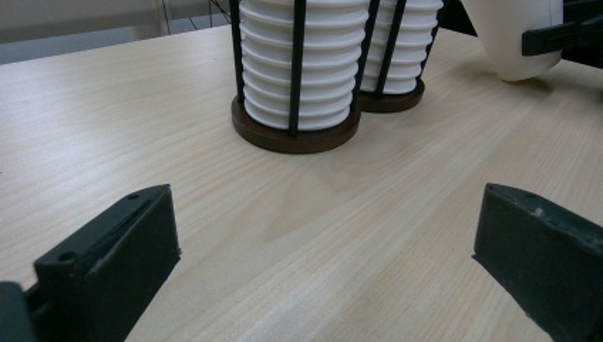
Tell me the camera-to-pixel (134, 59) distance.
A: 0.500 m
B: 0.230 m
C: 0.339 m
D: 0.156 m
C
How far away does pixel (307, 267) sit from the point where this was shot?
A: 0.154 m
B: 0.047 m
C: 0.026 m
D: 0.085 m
A
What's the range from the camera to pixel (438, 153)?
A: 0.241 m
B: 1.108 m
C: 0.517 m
A
